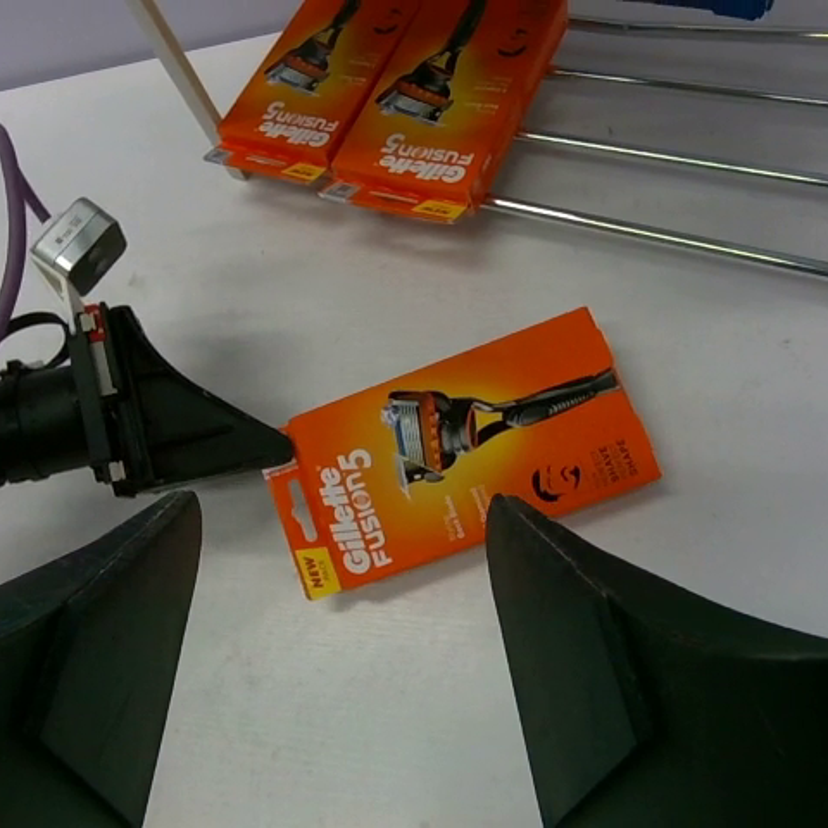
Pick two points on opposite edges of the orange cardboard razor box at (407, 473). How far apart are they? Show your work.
Physical size ≈ 19.8 cm
Endpoints: (281, 521), (623, 392)
Apparent size = √((623 − 281)² + (521 − 392)²) = 366 px
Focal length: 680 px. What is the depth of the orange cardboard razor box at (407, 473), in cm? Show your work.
Depth = focal length × physical size ÷ apparent size = 680 × 19.8 ÷ 366 = 36.8 cm
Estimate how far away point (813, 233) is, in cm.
39.4
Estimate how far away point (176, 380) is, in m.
0.362
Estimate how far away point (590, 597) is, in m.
0.084
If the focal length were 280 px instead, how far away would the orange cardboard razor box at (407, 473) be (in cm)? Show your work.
Depth = focal length × physical size ÷ apparent size = 280 × 19.8 ÷ 366 = 15.1 cm
